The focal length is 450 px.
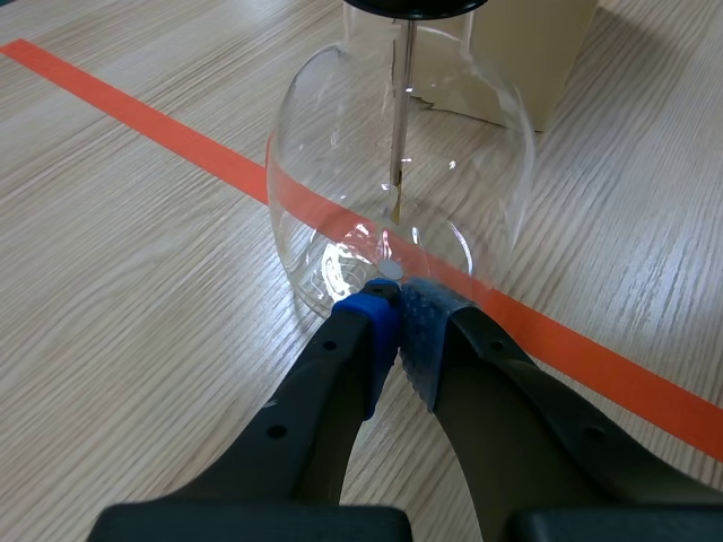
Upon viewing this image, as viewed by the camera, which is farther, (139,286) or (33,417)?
(139,286)

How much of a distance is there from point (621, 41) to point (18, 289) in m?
0.389

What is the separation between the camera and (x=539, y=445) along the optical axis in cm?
7.1

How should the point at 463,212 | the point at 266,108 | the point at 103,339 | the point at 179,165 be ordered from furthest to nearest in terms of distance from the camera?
the point at 266,108, the point at 179,165, the point at 463,212, the point at 103,339

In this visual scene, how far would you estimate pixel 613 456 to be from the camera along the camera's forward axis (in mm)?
61

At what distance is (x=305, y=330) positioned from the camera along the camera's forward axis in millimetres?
184

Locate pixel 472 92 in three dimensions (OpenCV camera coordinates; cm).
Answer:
(6.1, -10.8, 25.2)

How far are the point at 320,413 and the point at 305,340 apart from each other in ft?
0.365

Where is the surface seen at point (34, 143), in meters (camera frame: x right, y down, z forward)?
(-0.193, -0.080, 0.257)

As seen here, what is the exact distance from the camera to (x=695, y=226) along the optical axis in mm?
210

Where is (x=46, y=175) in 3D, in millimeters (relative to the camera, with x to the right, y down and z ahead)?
(-174, -58, 241)

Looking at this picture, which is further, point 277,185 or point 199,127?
point 199,127

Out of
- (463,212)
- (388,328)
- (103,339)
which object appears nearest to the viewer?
(388,328)

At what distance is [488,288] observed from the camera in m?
0.193

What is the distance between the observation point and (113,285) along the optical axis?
0.651 ft

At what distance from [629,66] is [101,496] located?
0.365 metres

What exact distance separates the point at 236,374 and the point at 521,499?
12.5 centimetres

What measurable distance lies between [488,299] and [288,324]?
0.280 ft

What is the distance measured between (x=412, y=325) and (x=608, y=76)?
259mm

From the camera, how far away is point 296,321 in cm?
18.6

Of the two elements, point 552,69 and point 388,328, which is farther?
point 552,69

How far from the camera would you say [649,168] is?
0.763ft

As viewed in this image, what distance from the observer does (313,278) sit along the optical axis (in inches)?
7.49
